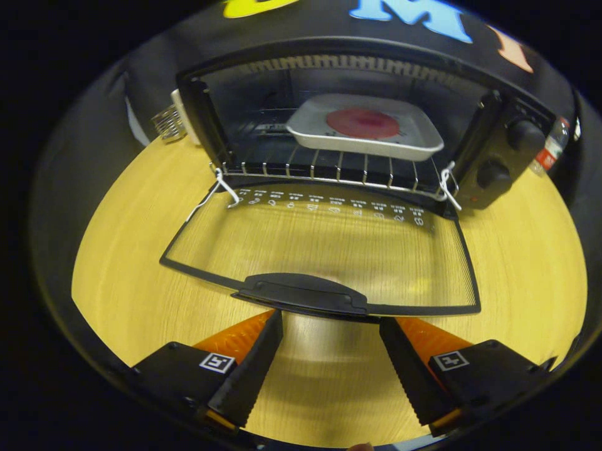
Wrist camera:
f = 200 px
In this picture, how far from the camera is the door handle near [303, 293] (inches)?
Estimated at 5.0 inches.
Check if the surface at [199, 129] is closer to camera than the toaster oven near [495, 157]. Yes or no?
No
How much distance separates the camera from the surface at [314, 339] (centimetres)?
Maybe 13.5 centimetres.
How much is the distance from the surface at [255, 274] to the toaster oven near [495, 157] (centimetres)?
Around 24.4 centimetres, point to point.
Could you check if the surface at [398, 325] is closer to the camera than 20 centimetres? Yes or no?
Yes
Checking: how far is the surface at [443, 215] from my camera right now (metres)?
0.150 metres.
